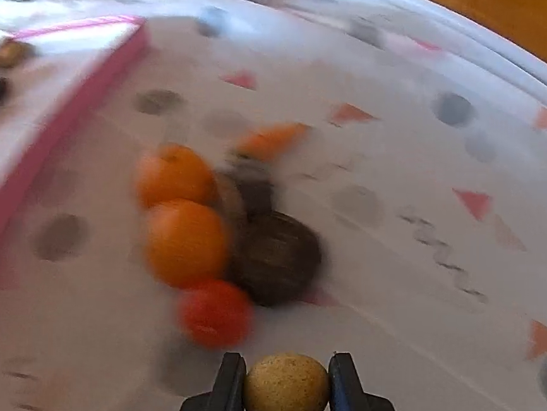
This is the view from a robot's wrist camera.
**Question:** With respect to the camera, is the small tan round fruit at (285,402) moved farther or closer when it's brought to the carrot?
**Answer:** farther

**Question:** Does the red tomato at (215,313) come in narrower than 70 mm?
**Answer:** Yes

**Question:** Camera-relative depth: does the dark round fruit at (275,256) move closer or farther to get to the small tan round fruit at (285,402)?
**Answer:** closer

**Question:** Along the camera's axes, how far is it from the carrot at (270,138) to the red tomato at (215,313) in each of left/right, up/down and forward/back? [millimeters] Count left and up and forward as positive.
**Answer:** (+19, -93, -68)

**Question:** in the picture, is the small tan round fruit at (285,402) down or up relative to the red tomato at (215,313)?
**Answer:** down

**Question:** To bring the dark round fruit at (275,256) over to the small tan round fruit at (285,402), does the robot need to move it down or up in the image?
**Answer:** down

